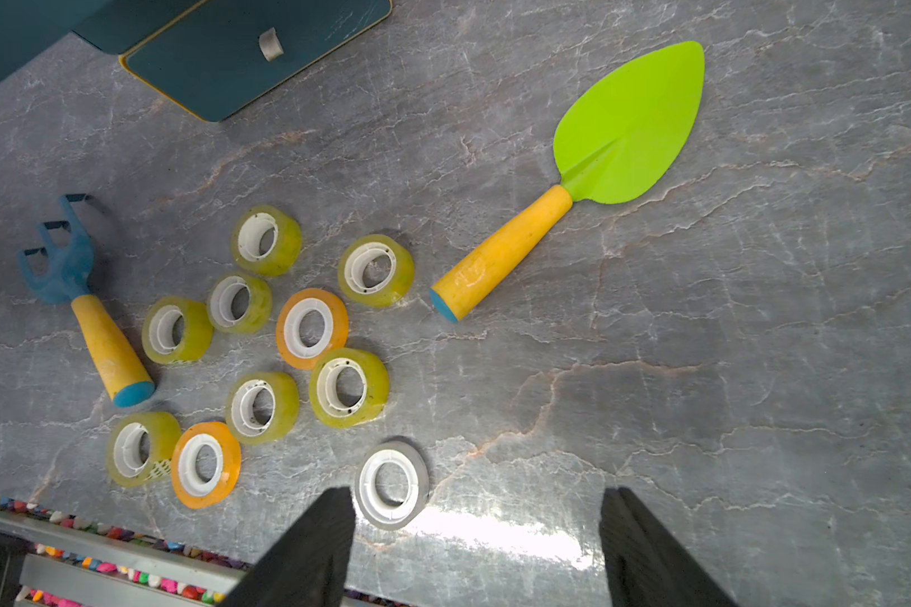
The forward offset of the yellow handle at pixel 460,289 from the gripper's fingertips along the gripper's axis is 129 mm.
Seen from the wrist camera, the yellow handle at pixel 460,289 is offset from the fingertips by 8 mm to the left.
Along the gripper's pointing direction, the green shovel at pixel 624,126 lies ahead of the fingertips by 194 mm.
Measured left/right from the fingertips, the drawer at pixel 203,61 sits 199 mm to the left.
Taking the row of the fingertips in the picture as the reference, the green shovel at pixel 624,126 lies above it.
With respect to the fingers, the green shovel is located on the right.
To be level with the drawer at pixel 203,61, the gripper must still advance 253 mm.
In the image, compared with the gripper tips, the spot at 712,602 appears lower.
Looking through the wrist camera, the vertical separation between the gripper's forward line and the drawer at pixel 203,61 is 110 mm up.
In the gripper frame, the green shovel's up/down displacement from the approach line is 72 mm up.
